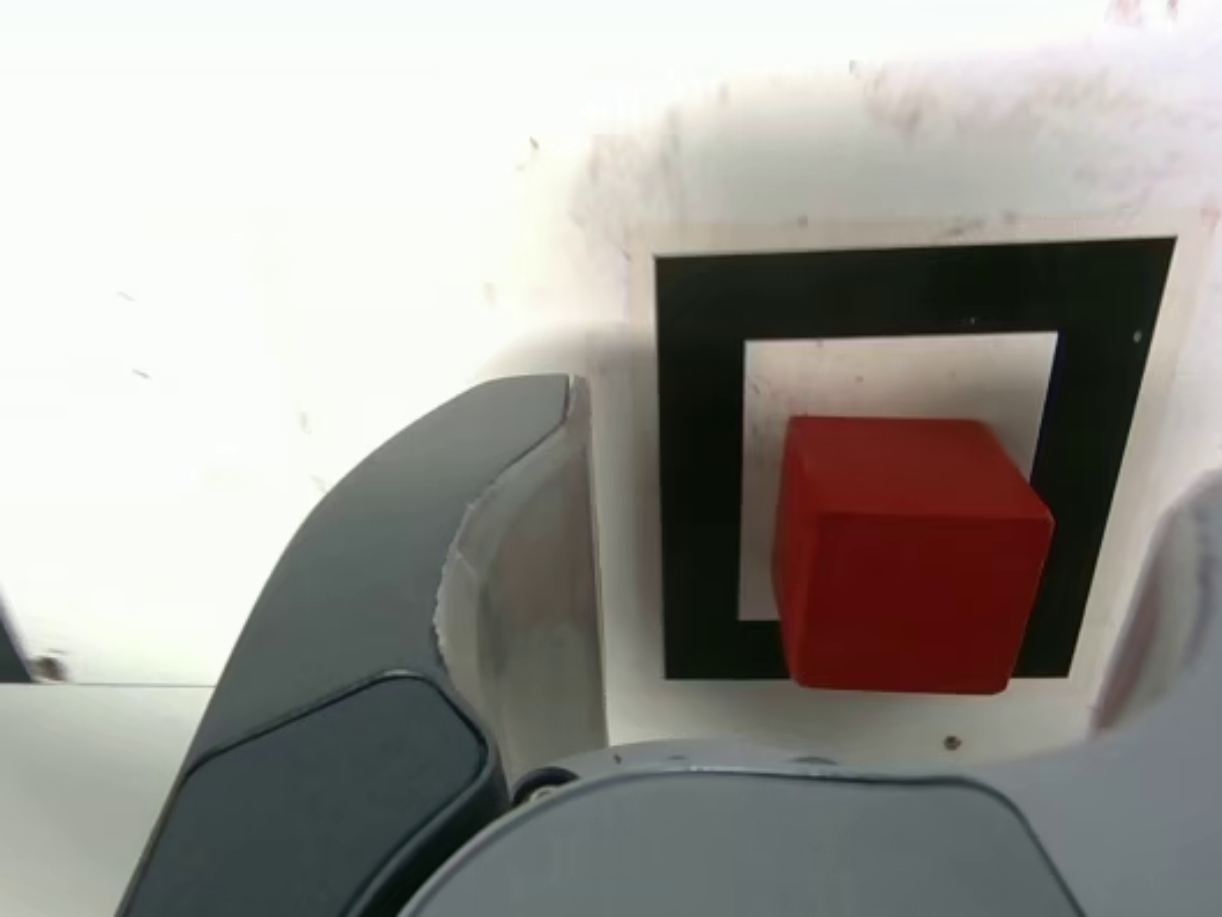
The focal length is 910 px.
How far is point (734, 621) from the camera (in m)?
0.22
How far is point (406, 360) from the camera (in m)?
0.19
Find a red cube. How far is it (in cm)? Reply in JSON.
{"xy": [913, 531], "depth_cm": 15.6}
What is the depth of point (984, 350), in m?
0.18
